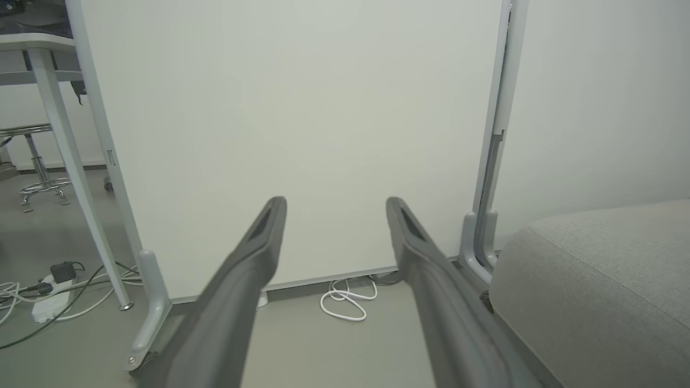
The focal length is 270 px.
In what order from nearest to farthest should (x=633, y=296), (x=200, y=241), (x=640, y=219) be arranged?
(x=633, y=296) → (x=640, y=219) → (x=200, y=241)

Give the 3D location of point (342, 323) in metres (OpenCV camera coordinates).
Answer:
(-0.008, 0.391, 0.749)

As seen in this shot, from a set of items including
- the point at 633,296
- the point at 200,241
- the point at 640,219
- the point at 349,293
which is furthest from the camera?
the point at 349,293

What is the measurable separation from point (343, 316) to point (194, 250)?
18.02 inches

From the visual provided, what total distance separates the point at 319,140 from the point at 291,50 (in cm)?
21.4

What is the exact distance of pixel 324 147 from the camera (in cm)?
68.2

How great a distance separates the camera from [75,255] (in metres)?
1.115

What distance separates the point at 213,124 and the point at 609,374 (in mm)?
860

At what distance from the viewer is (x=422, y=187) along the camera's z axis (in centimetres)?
78.2

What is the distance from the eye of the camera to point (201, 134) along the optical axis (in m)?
0.614

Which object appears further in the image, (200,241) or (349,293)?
(349,293)

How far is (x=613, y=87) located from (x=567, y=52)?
23.2cm

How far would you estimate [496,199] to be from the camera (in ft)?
2.805

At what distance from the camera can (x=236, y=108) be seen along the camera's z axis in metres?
0.610

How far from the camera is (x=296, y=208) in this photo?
0.723 metres

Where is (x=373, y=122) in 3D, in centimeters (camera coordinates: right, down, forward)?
(7.6, -16.8, 68.6)

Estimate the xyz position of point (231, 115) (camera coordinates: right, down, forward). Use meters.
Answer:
(-0.264, -0.166, 0.613)

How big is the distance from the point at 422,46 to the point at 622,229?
572 millimetres

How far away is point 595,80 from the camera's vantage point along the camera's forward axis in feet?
2.527

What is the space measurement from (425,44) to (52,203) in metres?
2.468

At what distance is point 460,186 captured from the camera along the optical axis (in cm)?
81.1

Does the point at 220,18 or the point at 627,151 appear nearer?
the point at 220,18

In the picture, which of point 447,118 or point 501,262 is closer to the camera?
point 501,262
